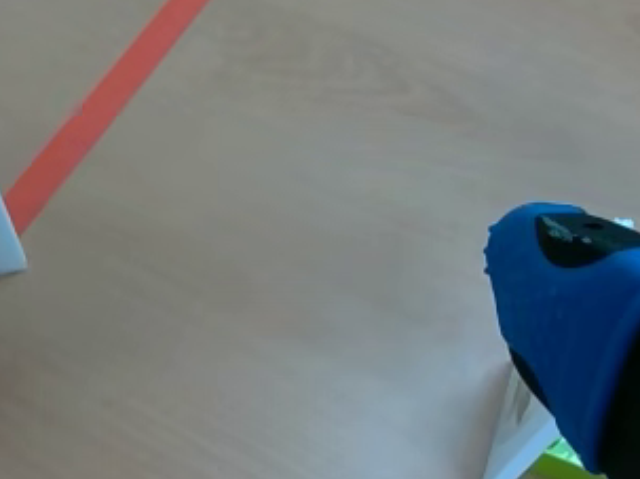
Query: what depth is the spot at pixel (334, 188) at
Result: 38.5 cm
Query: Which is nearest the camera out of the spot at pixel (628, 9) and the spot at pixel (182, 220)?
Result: The spot at pixel (182, 220)
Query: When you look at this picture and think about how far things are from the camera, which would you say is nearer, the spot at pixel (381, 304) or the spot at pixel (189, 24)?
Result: The spot at pixel (381, 304)
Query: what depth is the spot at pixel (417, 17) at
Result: 45.0 cm
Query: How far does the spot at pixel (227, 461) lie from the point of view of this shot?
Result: 31.4 cm
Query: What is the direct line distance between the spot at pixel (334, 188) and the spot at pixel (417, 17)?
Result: 12.4 cm
